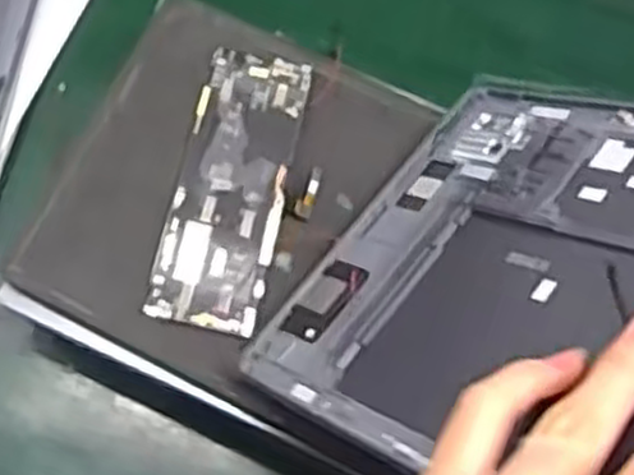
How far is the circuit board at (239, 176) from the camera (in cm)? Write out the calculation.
Endpoints: (269, 53), (195, 328)
Actual size ≈ 11.9 cm
Size in pixels = √((269 − 195)² + (328 − 53)²) = 285 px
Focal length ≈ 940 px
Distance from the camera = focal length × actual size ÷ size in pixels = 940 × 11.9 ÷ 285 = 39.2 cm
